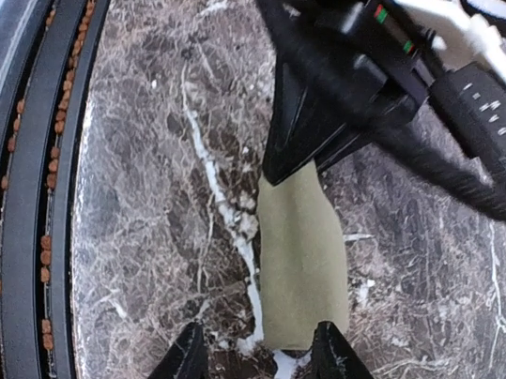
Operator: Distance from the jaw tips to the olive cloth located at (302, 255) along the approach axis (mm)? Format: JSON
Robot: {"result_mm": 59}
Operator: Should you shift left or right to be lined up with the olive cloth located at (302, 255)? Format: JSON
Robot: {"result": "right"}
